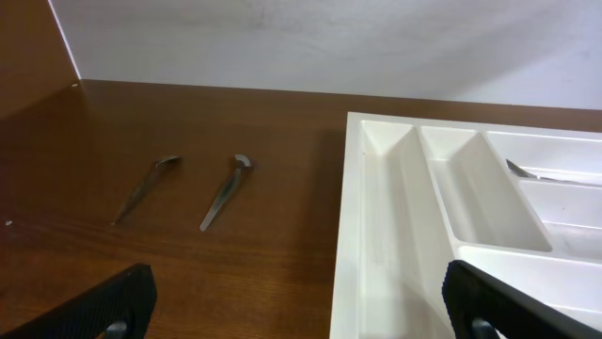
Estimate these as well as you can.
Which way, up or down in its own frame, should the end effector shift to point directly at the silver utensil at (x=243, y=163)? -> down
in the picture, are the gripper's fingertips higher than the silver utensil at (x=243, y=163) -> no
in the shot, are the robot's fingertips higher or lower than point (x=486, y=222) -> lower
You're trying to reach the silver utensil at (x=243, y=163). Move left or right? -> left
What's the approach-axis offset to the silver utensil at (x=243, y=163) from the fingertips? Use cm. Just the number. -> 30.3
